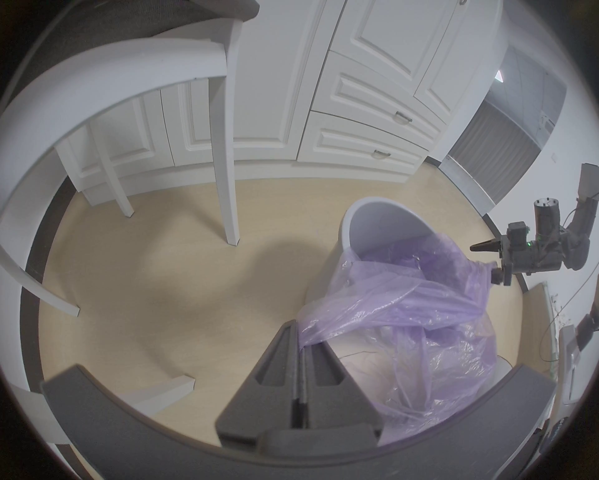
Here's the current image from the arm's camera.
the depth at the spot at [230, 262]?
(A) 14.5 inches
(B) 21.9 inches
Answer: A
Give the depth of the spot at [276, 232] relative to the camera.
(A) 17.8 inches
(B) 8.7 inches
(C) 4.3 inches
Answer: A
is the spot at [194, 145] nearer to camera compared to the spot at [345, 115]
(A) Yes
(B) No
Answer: A
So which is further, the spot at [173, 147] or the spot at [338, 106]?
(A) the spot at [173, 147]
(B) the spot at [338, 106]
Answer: B
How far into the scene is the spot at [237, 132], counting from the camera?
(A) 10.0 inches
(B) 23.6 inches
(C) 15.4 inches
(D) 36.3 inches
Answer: C
